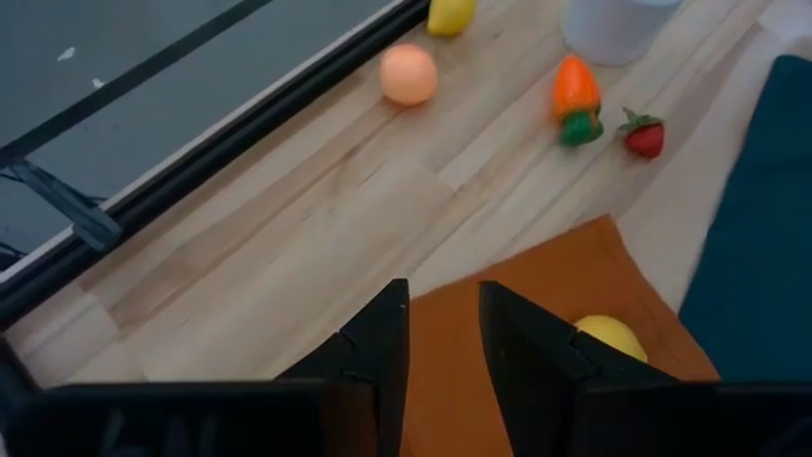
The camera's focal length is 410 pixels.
1. If this image were projected onto a thin translucent screen, which side of the peach ball would the lemon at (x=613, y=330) seem to be on, right or left, to someone standing behind the screen?
(1) left (2) right
1
2. Suppose wrapping paper unrolled sideways across the frame reached the lemon first and the peach ball second. Which edge, right or left, did it start at?
(1) left (2) right
2
3. Sweeping a ruler's edge bottom-to-top across the picture, which object does it meet first, the lemon or the strawberry at (x=643, y=128)?
(1) the strawberry (2) the lemon
2
